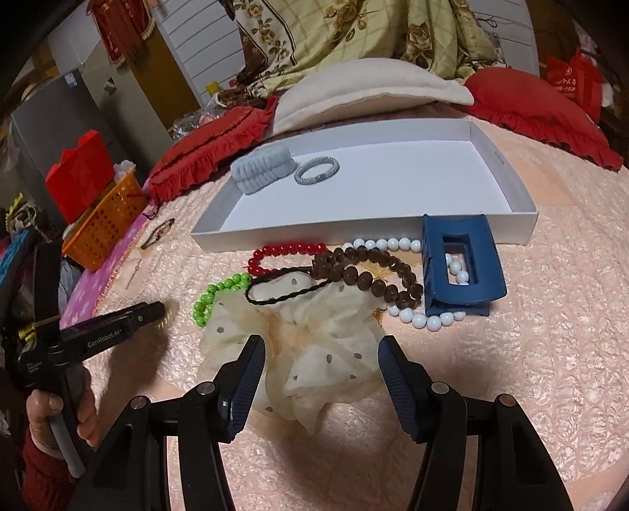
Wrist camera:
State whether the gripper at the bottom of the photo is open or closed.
Open
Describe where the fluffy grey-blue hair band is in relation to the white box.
The fluffy grey-blue hair band is in the white box.
Looking at this photo, what's the depth of the grey-blue scrunchie at x=262, y=165 (millimetres)?
289
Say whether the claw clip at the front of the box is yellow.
No, it's blue.
How far does the camera sit from the white shallow box at x=370, y=232 (millimetres)?
183
